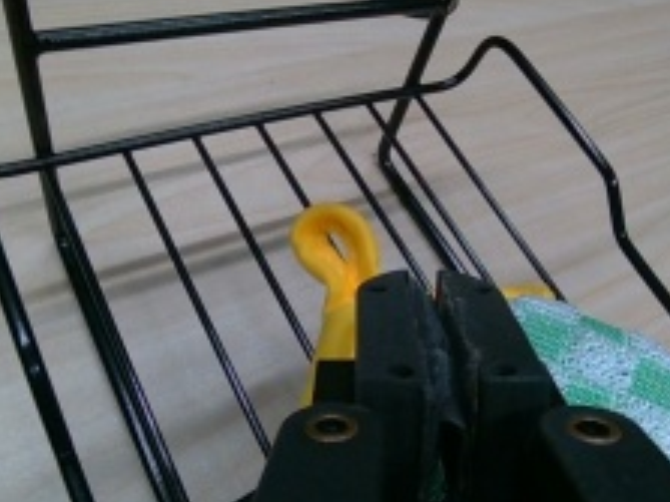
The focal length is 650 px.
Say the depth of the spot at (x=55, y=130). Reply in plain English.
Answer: Around 203 mm.
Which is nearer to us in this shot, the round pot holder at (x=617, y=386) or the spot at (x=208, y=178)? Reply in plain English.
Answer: The round pot holder at (x=617, y=386), I think.
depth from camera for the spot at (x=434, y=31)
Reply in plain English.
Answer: That's 191 mm.
